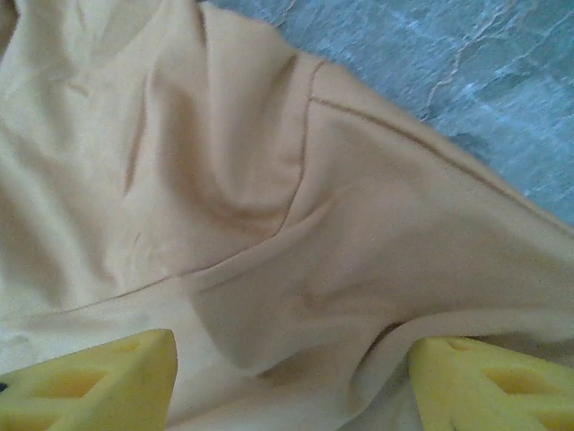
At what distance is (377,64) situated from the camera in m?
0.092

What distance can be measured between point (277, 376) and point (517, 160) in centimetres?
9.0

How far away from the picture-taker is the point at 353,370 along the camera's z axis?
98 millimetres

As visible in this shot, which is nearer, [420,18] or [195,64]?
[420,18]

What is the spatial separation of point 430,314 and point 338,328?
25mm

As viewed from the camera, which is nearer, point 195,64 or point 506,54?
point 506,54

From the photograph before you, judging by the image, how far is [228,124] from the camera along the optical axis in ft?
0.354

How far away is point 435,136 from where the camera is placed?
0.089 m

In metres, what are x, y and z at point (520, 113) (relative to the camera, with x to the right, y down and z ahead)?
(0.054, -0.023, 0.082)

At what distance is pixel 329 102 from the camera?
3.79 inches

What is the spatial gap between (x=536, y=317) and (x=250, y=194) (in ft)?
0.269

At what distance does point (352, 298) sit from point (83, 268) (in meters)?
0.103

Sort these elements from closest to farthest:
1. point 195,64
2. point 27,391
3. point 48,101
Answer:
1. point 27,391
2. point 195,64
3. point 48,101

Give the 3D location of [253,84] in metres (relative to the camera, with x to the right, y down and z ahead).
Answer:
(-0.011, -0.038, 0.103)

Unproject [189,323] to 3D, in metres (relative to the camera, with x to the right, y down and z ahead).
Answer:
(-0.034, 0.037, 0.117)

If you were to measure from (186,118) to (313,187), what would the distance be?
0.048m

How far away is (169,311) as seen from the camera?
0.120 meters

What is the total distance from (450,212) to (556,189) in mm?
23

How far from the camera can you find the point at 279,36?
100 millimetres

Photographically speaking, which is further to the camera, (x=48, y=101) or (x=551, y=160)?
(x=48, y=101)

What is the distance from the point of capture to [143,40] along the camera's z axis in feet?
0.379

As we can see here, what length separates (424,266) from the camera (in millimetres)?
93

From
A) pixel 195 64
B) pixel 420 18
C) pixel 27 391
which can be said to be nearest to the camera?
pixel 27 391
